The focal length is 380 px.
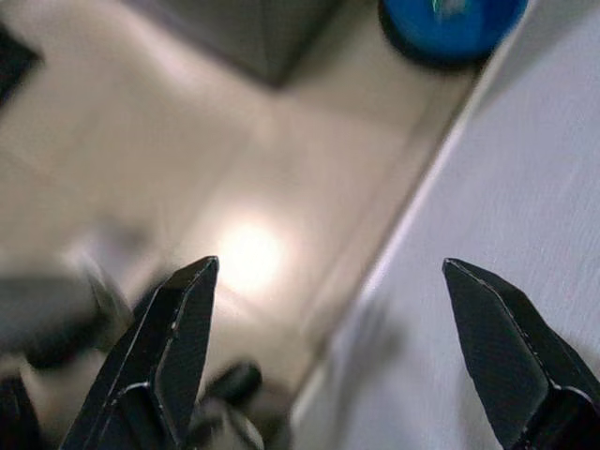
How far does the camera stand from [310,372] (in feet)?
1.999

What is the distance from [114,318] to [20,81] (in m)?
0.742

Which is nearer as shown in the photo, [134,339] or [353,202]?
[134,339]

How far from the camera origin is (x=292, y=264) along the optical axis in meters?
0.658

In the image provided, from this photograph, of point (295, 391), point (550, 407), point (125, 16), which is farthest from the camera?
point (125, 16)

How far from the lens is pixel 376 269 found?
25.14 inches

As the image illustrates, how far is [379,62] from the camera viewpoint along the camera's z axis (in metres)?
0.818

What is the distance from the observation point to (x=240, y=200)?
685 millimetres

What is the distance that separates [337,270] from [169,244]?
299 millimetres

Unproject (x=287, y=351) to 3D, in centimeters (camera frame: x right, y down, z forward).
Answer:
(-2.1, 21.5, 62.7)

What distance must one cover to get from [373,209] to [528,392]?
608mm

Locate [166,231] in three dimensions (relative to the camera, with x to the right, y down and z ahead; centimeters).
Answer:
(-23.9, 1.9, 67.6)

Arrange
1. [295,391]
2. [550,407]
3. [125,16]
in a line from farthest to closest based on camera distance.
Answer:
[125,16], [295,391], [550,407]

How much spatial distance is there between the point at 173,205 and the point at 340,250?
1.019ft

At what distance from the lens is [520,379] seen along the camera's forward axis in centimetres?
7.6

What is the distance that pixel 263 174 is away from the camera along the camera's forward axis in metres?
0.698

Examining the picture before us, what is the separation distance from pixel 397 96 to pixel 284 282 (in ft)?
1.485

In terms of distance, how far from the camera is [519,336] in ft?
0.248

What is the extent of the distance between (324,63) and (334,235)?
0.395 meters

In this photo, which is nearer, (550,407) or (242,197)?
(550,407)

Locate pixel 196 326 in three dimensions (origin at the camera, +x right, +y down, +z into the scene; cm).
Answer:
(-2.5, 2.5, 9.0)

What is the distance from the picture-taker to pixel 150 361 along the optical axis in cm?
7.0

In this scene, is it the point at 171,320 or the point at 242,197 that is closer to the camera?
the point at 171,320
